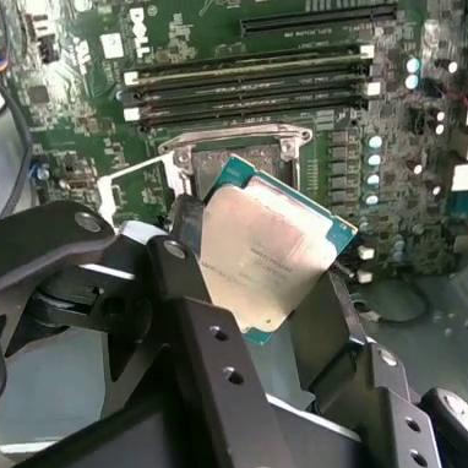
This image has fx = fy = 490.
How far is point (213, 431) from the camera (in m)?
0.067
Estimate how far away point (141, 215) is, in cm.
35.4
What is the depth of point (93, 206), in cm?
35.1
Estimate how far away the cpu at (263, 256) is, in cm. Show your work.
Actual size ≈ 4.1 cm
Opposite edges: (202, 218), (312, 287)
Size in pixels = √((312 − 202)² + (287 − 218)²) = 130 px
Depth = focal length × actual size ÷ size in pixels = 490 × 4.1 ÷ 130 = 15.5 cm
